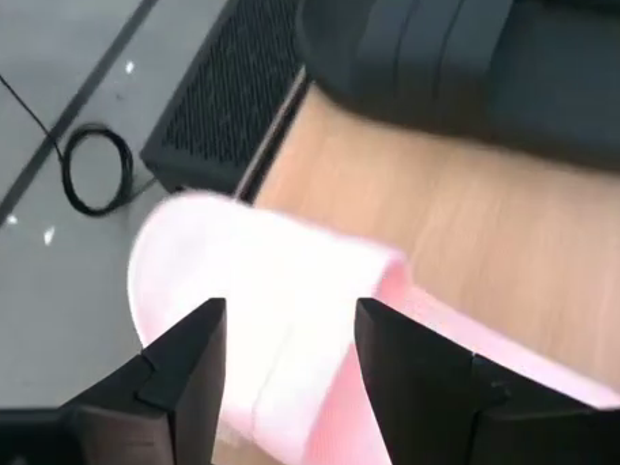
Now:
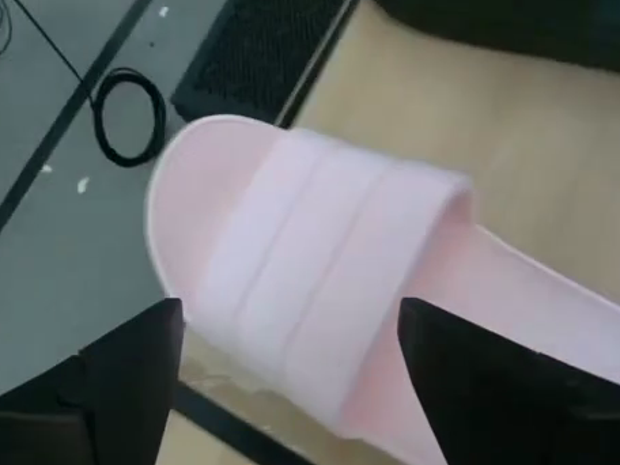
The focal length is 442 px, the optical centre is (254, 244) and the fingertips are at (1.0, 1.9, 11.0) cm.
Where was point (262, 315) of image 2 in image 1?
[234, 373]
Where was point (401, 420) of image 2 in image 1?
[358, 460]
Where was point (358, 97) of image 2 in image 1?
[312, 168]
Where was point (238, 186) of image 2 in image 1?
[209, 257]
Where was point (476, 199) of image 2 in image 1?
[410, 265]
